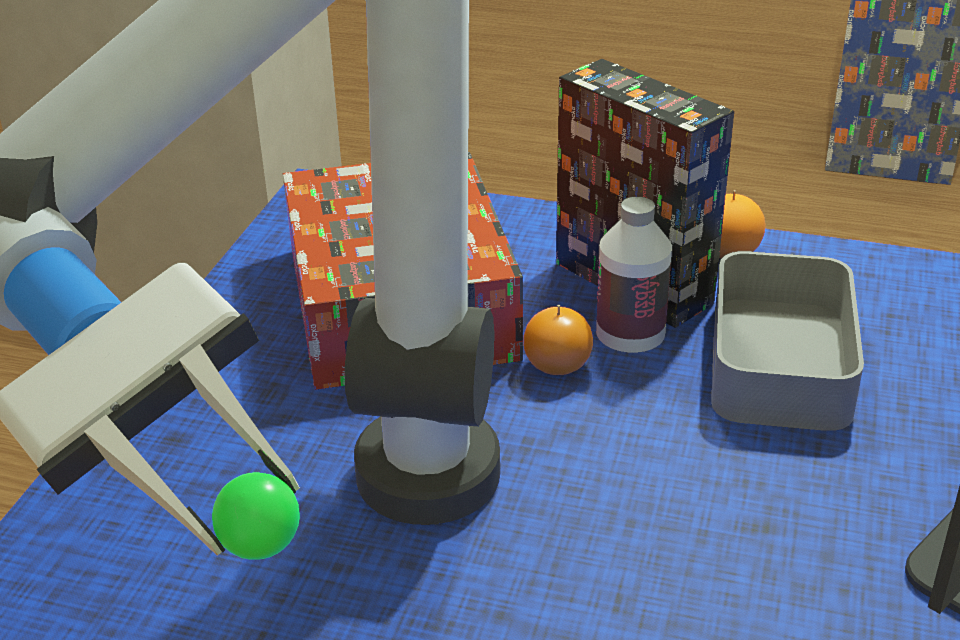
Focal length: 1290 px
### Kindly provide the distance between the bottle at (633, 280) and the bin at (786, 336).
Approx. 0.172 meters.

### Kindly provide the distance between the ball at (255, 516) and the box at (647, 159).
Approx. 0.666 meters.

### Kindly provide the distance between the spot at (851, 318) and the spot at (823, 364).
Approx. 0.051 meters.

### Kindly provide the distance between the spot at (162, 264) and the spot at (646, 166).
Approx. 1.583 meters.

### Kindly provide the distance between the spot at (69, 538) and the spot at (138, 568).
Approx. 0.071 meters.

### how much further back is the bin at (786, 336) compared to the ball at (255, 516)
Approx. 0.611 meters.

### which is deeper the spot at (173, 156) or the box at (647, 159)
The spot at (173, 156).

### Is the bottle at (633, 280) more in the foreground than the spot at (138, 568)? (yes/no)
No.

